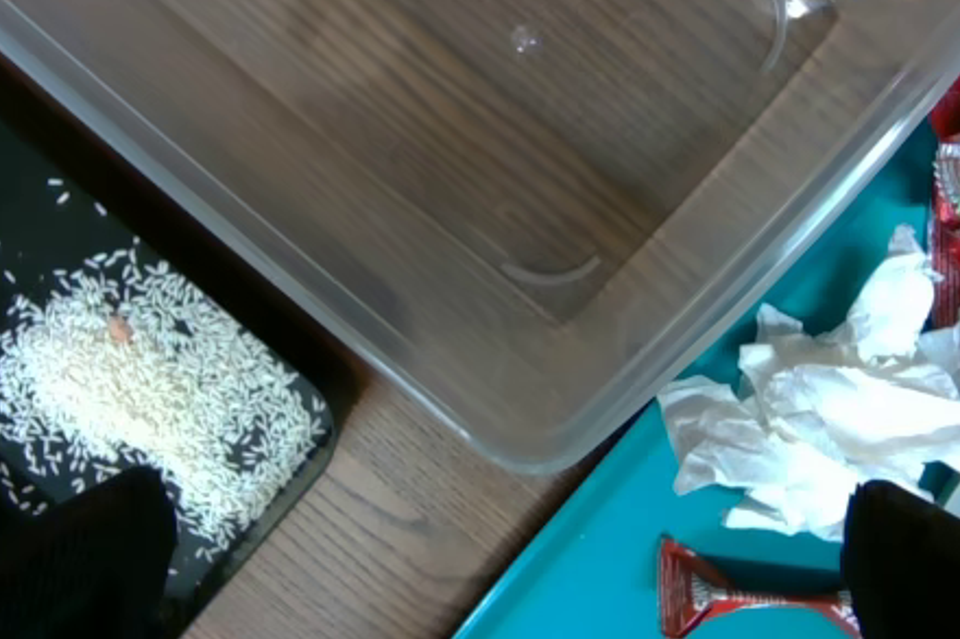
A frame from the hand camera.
<question>What's the distance to the tray at (568, 596) from the camera position? Report lengths in meters. Number only.</question>
<answer>0.299</answer>
<question>For alignment with the tray at (568, 596), is a rightward move of the end effector required? Yes or no?</question>
<answer>Yes.</answer>
<question>wrist cam says up or down from the gripper axis for the tray at (568, 596)?</question>
<answer>down</answer>
